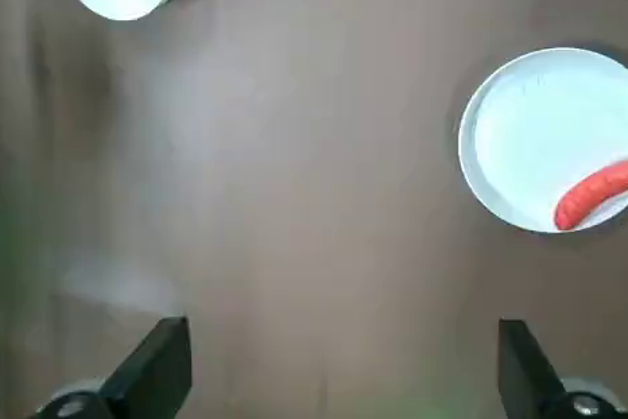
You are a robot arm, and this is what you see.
In the camera image, which side of the sausage is the gripper on: left or right?
left
Suppose the gripper slides to the right. Is it moving toward the plate at 561,112?
yes
Assuming the sausage stays put, should the plate at 561,112 be carried down or up in the picture to reach it?
down
